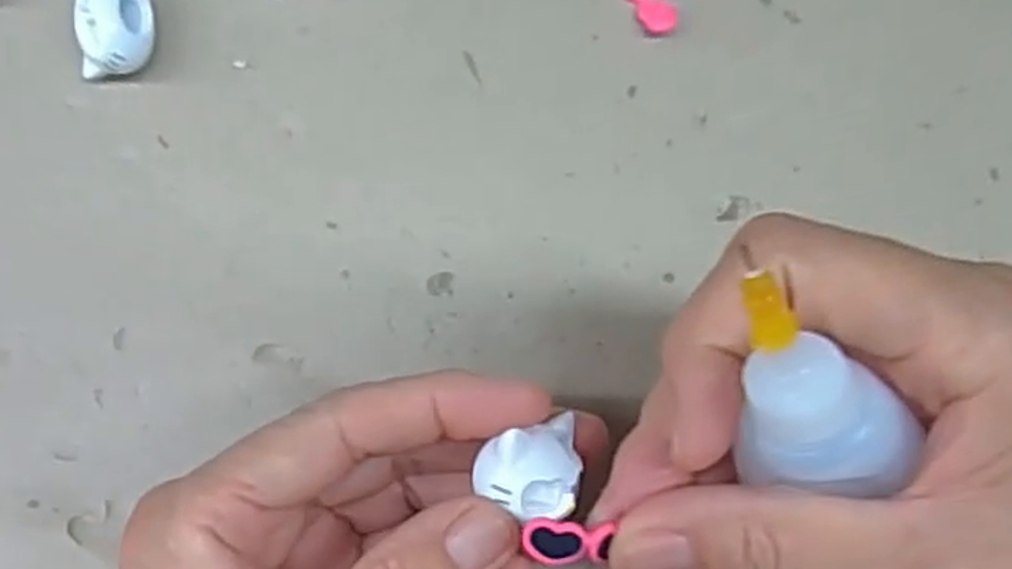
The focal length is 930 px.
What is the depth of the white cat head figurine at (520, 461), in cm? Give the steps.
Edges: (560, 413), (559, 521)
True span ≈ 2.3 cm
Span in the image = sqrt((560 - 559)^2 + (521 - 413)^2) = 108 px
Depth = focal length * true span / span in the image = 930 * 2.3 / 108 = 19.8 cm
